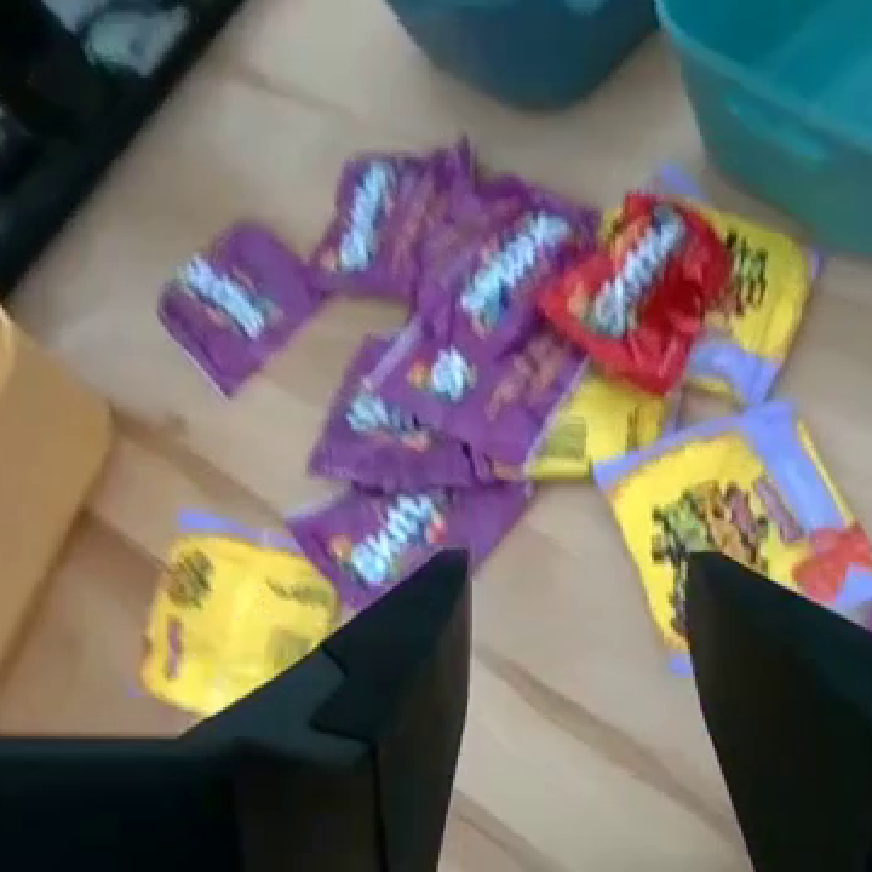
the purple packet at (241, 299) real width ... 0.070 m
